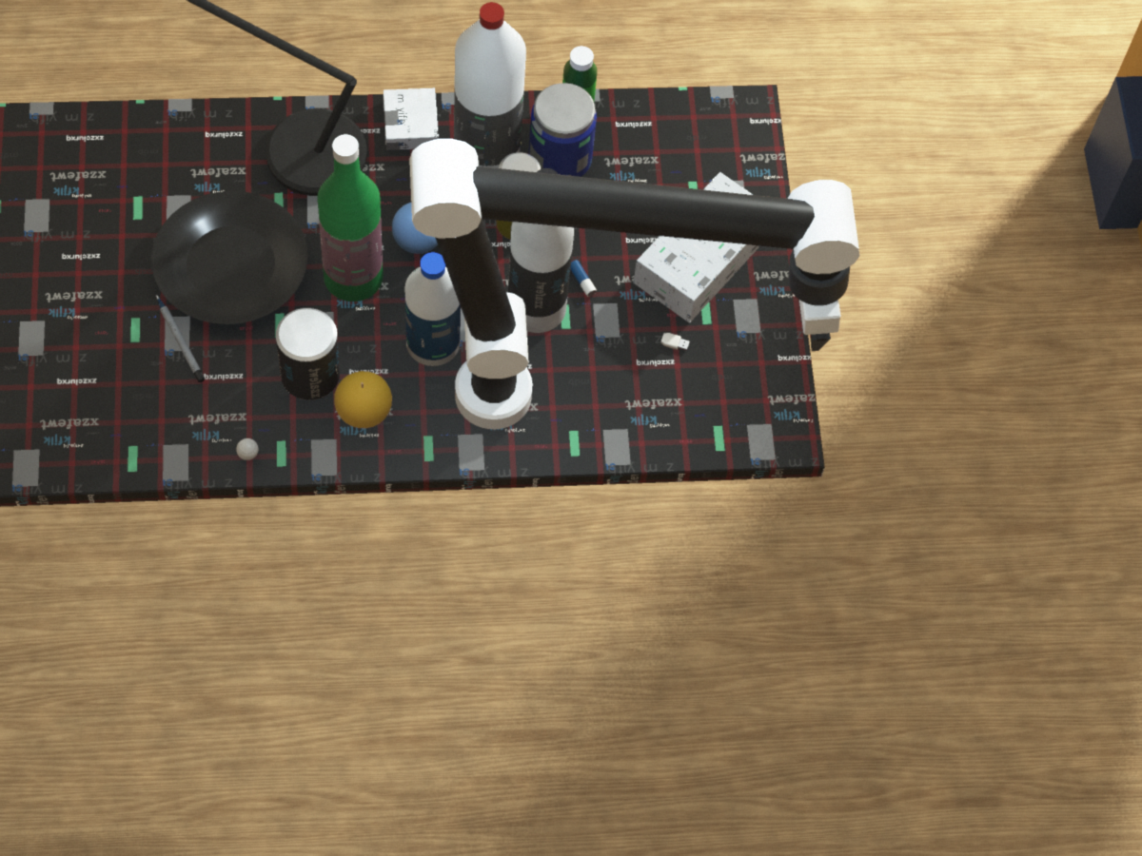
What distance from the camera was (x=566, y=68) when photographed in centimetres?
310.9

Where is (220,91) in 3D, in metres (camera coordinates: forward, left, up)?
(4.190, 0.620, 0.595)

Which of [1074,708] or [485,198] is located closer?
[485,198]

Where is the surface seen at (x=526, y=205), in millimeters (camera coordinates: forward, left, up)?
(2543, 47, 238)

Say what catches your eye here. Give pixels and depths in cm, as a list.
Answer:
- pen (181, 341): 297.9 cm
- ball (246, 449): 289.9 cm

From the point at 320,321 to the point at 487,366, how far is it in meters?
0.224

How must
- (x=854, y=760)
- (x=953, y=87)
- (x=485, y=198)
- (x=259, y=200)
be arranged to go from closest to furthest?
(x=485, y=198), (x=259, y=200), (x=854, y=760), (x=953, y=87)

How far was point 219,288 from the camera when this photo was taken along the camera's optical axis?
9.919ft

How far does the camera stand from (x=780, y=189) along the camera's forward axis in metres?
3.139

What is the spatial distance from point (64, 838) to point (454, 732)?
609mm

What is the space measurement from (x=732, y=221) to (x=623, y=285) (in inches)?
18.24

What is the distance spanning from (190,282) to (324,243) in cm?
20.8

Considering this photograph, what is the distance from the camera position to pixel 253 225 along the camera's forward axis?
3065 millimetres

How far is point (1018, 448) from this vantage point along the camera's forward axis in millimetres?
3948

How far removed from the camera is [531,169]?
297.4cm

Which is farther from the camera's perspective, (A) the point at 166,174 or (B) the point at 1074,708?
(B) the point at 1074,708

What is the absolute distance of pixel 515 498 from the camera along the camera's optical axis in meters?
3.859

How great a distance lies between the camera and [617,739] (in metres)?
3.681
